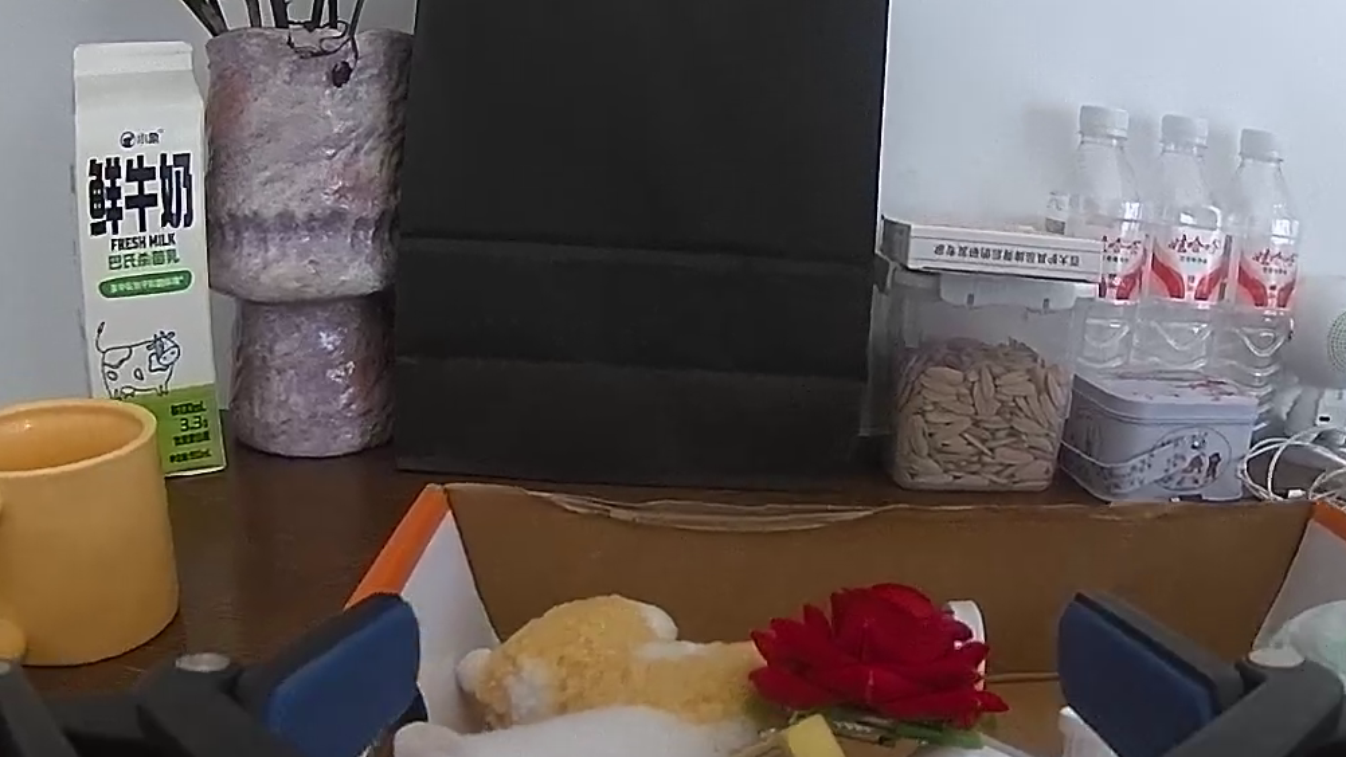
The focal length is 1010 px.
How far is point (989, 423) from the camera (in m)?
0.54
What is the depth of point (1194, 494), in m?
0.54
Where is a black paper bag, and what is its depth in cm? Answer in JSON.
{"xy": [646, 171], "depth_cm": 51.5}
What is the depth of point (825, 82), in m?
0.51
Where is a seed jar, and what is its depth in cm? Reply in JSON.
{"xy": [975, 385], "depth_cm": 53.9}
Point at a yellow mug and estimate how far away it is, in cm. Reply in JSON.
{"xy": [55, 526], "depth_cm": 28.2}
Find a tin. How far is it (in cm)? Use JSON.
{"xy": [1157, 432], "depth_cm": 53.5}
